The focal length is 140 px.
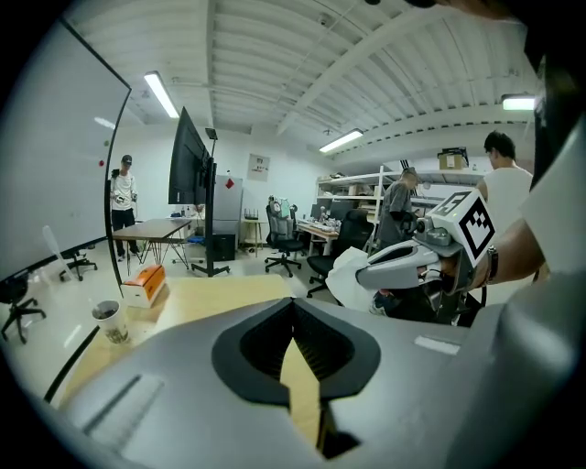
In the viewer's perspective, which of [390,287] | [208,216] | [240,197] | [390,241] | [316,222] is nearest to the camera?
[390,287]

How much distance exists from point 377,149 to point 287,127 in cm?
207.2

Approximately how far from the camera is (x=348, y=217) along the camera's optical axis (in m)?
1.82

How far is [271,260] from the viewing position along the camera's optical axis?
2.54 metres

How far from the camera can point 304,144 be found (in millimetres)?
3303

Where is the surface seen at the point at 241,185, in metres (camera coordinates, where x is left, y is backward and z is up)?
(0.995, -2.508, 0.900)

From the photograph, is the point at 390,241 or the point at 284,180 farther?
the point at 284,180

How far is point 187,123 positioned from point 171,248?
8.418 feet

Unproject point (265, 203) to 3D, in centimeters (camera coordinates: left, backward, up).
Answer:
(61.2, -309.0, 64.4)

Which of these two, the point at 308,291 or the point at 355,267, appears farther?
the point at 308,291

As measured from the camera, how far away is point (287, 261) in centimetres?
233.9

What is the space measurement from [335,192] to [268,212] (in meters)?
2.50

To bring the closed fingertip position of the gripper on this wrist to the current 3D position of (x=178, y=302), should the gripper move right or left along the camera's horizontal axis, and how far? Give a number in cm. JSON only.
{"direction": "left", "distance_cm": 36.3}

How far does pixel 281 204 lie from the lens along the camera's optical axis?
2233 mm

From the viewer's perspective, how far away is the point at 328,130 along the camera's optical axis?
6.885 feet

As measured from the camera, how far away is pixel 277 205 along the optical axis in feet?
7.12

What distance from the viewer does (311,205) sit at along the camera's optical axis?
3691 millimetres

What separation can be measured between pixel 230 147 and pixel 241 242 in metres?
2.10

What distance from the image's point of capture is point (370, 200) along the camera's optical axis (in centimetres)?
245.9

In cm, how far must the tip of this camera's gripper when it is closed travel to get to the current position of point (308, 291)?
162.3

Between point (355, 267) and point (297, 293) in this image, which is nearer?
point (355, 267)

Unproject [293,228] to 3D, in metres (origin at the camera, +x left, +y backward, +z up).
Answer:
(-0.014, -2.617, 0.064)

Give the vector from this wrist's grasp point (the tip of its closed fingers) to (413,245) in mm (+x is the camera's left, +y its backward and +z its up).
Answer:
(-160, -46, 34)

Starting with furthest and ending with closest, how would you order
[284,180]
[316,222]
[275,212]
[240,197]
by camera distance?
[284,180] → [316,222] → [240,197] → [275,212]

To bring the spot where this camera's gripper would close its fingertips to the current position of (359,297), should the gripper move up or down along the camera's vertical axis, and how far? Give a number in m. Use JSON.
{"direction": "down", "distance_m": 0.031}

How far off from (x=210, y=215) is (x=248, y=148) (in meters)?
2.13

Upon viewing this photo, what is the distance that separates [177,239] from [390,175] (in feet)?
14.23
